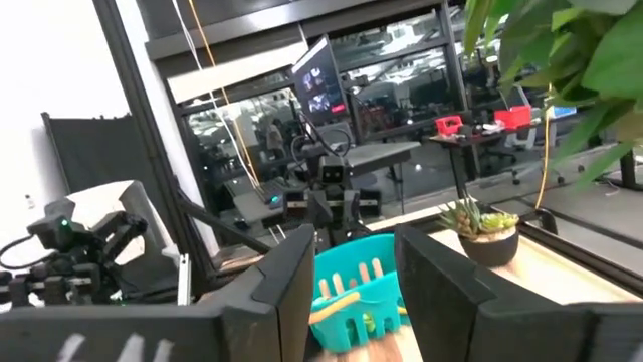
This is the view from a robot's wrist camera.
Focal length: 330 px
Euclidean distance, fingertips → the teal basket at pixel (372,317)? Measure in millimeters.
390

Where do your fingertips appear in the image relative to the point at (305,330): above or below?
above

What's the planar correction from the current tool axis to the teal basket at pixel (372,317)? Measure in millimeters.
right by 50 and down by 282

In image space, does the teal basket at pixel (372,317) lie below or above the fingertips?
below

